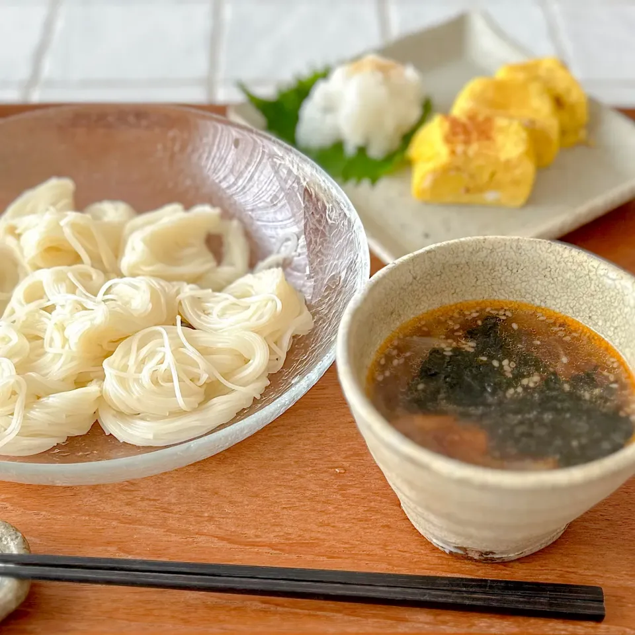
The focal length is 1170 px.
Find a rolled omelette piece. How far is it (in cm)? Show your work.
Pixel: (473, 162)
Edge pixels: (409, 158), (535, 165)
Apparent size = sqrt((535 - 409)^2 + (165 - 158)^2) = 126 px
Physical size ≈ 5.0 cm
Distance from the camera = focal length * physical size / apparent size = 1170 * 5.0 / 126 = 46.4 cm
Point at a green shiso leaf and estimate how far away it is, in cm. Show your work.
Pixel: (333, 155)
Edge pixels: (239, 84), (400, 167)
Apparent size = sqrt((400 - 239)^2 + (167 - 84)^2) = 181 px
Physical size ≈ 7.8 cm
Distance from the camera = focal length * physical size / apparent size = 1170 * 7.8 / 181 = 50.4 cm
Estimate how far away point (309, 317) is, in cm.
40.0
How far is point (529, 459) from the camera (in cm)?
32.8
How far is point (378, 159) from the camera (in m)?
0.49
